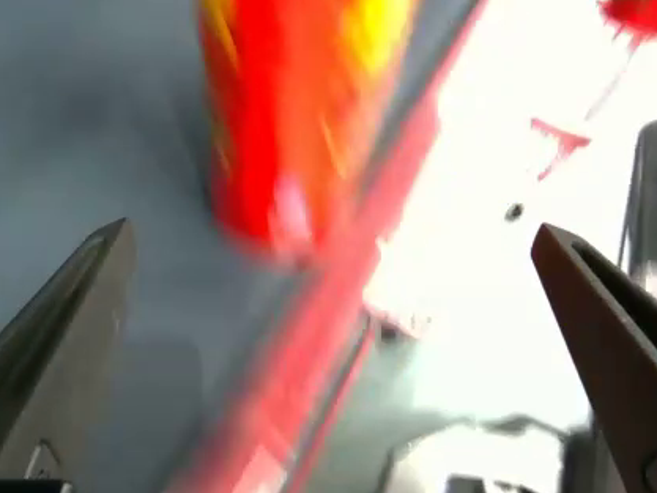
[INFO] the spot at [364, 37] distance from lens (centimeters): 16.6
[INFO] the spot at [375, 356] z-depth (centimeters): 120.3
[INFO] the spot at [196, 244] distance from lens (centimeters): 22.3
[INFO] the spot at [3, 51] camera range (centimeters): 27.9
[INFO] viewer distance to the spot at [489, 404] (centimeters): 121.9
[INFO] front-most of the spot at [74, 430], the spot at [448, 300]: spot at [74, 430]
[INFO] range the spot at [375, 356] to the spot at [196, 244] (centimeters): 102.7
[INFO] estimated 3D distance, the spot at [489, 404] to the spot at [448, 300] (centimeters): 26.3
